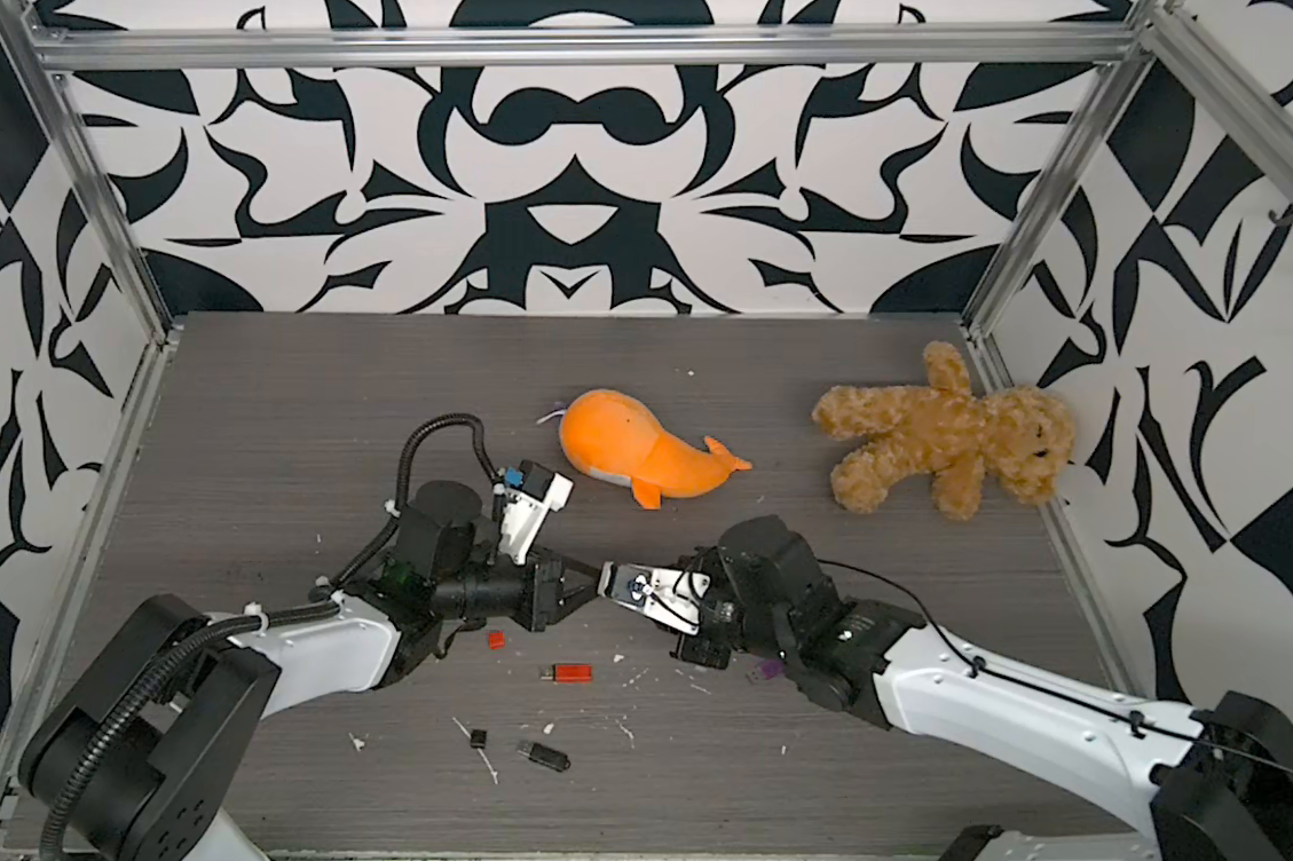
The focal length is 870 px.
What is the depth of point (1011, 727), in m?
0.519
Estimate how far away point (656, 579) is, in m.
0.727
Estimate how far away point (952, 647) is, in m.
0.578
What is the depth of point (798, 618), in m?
0.650
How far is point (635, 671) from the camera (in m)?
0.912
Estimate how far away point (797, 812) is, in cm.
82.7
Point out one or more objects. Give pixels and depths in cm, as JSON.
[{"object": "orange plush whale", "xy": [612, 433], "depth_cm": 102.1}, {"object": "brown teddy bear", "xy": [963, 437], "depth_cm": 101.7}]
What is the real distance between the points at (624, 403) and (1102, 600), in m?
0.607
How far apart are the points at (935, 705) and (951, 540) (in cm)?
51.4
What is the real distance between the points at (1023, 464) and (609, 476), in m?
0.489
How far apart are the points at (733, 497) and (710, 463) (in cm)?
5.0
